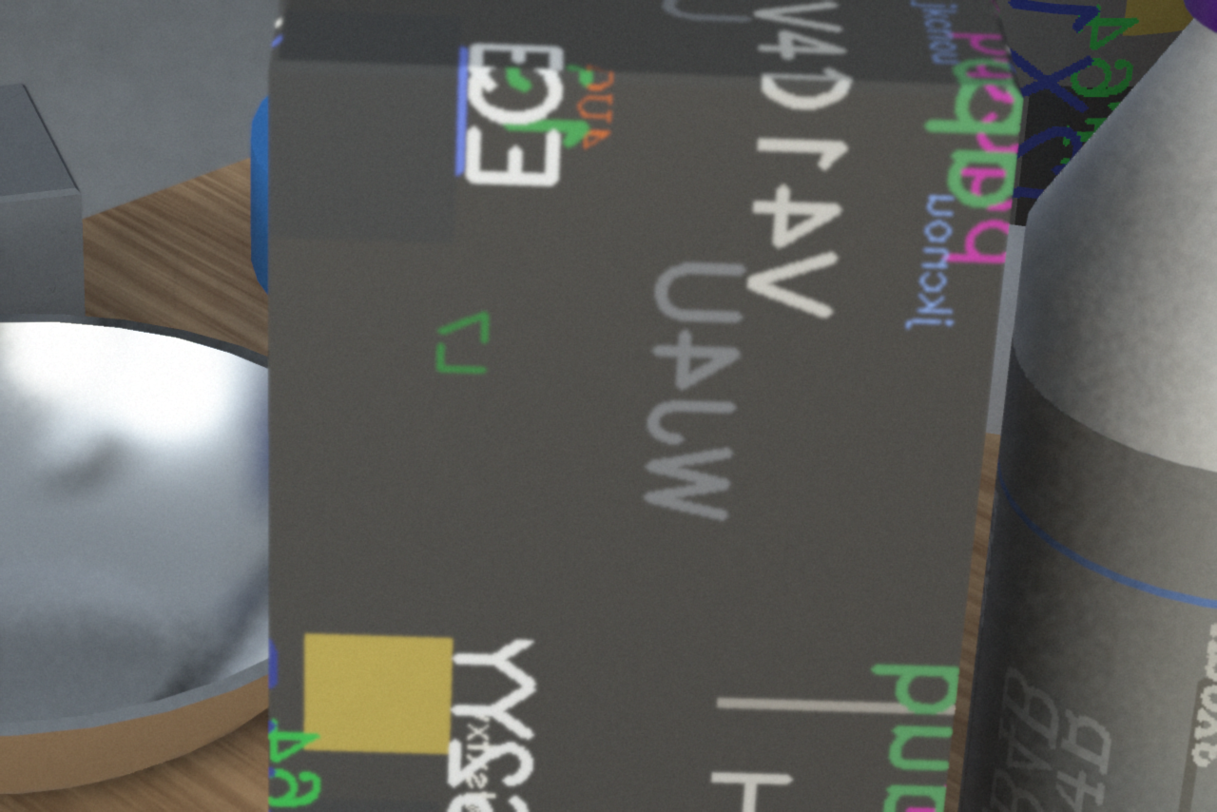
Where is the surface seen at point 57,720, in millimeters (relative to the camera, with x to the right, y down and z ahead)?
(-73, 42, 484)

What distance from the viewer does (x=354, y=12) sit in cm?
33.6

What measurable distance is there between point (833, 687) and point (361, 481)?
0.170 ft

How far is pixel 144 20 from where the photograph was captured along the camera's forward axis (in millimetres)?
2996

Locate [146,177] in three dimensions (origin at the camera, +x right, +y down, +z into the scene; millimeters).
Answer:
(-348, -173, 2743)

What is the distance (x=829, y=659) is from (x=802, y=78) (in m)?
0.06

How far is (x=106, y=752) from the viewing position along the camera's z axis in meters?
0.49

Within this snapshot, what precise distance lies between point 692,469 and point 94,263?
33.3 centimetres

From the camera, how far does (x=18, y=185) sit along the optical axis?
0.59m

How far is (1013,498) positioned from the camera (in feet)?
1.52

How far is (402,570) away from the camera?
1.155 ft

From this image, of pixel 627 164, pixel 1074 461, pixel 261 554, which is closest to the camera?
pixel 627 164

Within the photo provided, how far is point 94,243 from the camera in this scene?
0.67m

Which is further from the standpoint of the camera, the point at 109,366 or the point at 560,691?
the point at 109,366

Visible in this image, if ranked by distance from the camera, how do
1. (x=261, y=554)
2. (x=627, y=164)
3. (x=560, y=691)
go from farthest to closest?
(x=261, y=554) > (x=560, y=691) > (x=627, y=164)

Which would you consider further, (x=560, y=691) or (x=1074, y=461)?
(x=1074, y=461)

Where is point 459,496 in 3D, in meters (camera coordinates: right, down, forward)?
(-0.014, 0.009, 0.348)

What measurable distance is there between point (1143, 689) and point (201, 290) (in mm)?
252

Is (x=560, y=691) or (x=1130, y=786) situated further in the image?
(x=1130, y=786)

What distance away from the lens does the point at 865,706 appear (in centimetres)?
36.1

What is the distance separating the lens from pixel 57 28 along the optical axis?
9.761 ft

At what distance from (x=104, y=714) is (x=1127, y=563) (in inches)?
5.45

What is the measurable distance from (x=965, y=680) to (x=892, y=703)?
19.8 centimetres
